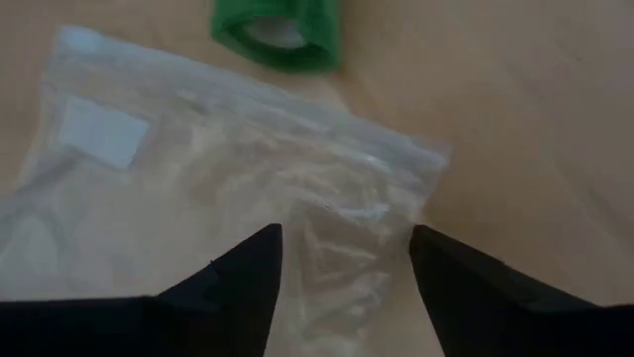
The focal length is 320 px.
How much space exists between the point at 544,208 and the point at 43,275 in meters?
0.208

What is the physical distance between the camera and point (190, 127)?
131 mm

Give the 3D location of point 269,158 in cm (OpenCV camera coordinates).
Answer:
(-1.9, -0.8, 12.2)

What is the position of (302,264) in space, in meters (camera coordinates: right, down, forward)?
(-0.006, 0.030, 0.115)

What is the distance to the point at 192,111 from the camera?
130mm

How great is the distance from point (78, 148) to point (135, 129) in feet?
0.099

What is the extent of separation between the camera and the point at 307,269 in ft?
0.378

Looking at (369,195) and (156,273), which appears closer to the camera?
(369,195)

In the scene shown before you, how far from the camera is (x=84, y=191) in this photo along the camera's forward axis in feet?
0.463

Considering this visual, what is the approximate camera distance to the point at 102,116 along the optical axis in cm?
13.8

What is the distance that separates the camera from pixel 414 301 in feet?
0.370

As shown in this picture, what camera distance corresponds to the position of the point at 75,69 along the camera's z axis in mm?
141

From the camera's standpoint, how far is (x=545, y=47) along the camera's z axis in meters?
0.103

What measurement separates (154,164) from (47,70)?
69mm

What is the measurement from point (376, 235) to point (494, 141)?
0.050m

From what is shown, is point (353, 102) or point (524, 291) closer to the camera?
point (524, 291)

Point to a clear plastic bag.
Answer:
(198, 170)

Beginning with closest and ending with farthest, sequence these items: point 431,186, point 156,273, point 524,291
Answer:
point 524,291 → point 431,186 → point 156,273
